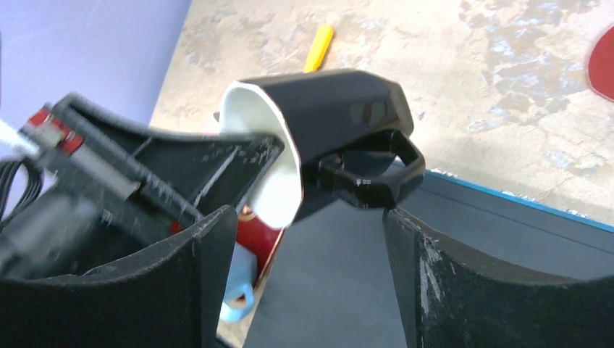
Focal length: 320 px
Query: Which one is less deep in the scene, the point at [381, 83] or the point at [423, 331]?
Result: point at [423, 331]
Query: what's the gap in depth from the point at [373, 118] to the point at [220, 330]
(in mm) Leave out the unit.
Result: 265
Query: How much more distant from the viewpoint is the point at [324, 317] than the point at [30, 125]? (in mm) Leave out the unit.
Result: 211
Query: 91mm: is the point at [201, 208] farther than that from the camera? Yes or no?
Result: Yes.
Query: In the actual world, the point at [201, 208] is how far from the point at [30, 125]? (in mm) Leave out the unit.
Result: 82
